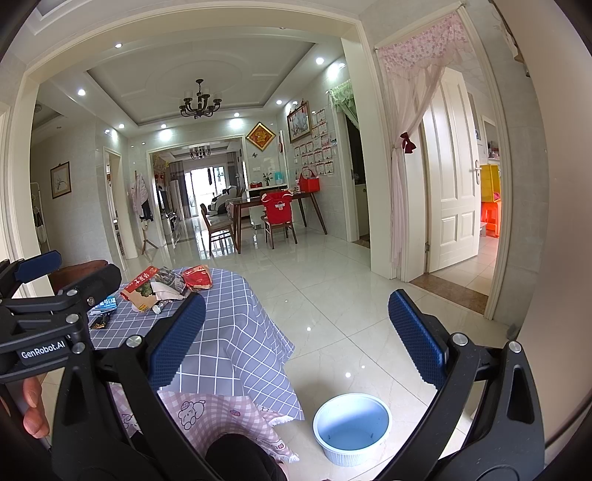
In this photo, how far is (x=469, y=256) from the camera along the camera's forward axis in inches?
74.05

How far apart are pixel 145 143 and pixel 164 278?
15.204ft

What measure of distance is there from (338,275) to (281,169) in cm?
329.0

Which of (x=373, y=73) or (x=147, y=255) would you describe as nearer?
(x=373, y=73)

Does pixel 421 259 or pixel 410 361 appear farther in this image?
pixel 421 259

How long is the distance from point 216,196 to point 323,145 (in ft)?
9.91

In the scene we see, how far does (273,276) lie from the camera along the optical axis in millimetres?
2265

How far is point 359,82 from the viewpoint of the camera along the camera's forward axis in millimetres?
1622

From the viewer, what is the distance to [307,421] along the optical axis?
697 millimetres

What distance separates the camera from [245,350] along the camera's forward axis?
16.25 inches

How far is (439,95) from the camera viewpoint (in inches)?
58.66

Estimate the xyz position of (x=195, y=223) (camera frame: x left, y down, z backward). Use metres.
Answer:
(2.412, -0.117, -4.956)

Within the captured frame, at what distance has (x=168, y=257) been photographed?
3296 mm

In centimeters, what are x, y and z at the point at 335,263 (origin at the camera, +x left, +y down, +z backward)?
(-39.9, 37.9, -240.8)

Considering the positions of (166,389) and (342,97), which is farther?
(342,97)

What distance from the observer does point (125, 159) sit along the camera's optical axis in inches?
133.99

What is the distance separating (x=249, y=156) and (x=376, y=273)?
3.72 meters
